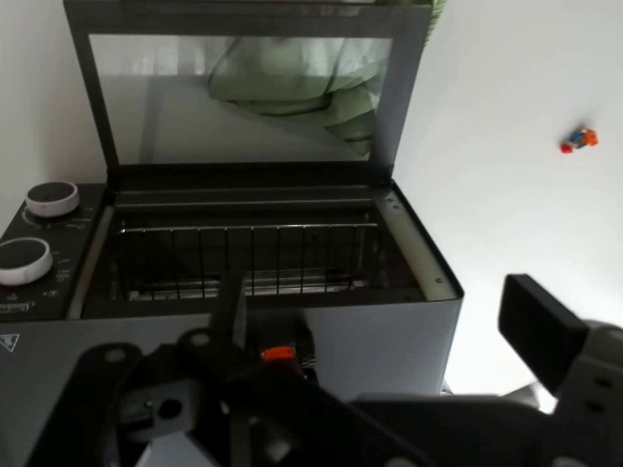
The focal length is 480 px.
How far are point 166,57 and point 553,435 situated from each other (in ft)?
1.355

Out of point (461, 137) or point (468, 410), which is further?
point (461, 137)

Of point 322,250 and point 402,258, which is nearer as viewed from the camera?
point 402,258

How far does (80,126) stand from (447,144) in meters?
0.378

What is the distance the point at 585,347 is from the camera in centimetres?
11.3

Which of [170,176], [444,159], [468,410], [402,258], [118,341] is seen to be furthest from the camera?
[444,159]

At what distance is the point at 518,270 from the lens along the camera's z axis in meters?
0.634

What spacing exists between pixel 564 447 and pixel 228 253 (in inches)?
16.15

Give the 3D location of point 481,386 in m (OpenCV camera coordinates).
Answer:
(0.258, 0.233, 0.738)

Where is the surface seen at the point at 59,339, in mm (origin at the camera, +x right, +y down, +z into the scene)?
(-173, 73, 316)

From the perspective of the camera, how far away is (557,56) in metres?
0.497

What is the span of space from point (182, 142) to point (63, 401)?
402 millimetres

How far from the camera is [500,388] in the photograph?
74.6 centimetres

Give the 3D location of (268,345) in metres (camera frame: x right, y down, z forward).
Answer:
(-0.032, 0.082, 0.345)

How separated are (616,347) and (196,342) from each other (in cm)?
9.7

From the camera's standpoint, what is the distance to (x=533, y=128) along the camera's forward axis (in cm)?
53.4

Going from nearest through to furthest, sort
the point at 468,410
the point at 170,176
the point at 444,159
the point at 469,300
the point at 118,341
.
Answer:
the point at 468,410, the point at 118,341, the point at 170,176, the point at 444,159, the point at 469,300

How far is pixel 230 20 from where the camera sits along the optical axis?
0.363m

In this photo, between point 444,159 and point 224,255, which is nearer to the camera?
point 224,255

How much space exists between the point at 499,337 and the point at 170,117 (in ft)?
1.749

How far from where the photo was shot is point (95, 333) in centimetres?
31.9

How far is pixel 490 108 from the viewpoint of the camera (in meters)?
0.513

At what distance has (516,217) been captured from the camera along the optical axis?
0.590m
